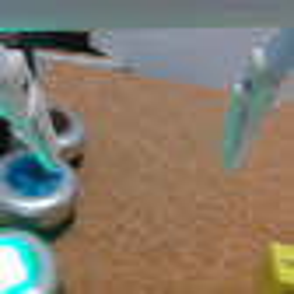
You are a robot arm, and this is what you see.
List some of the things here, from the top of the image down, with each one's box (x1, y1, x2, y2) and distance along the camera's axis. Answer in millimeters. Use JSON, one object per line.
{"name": "round silver push button", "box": [10, 105, 84, 161], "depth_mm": 345}
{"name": "round silver push button", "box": [0, 150, 77, 231], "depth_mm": 268}
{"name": "round silver push button", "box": [0, 228, 60, 294], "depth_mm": 227}
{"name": "yellow cube", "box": [259, 242, 294, 294], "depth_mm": 272}

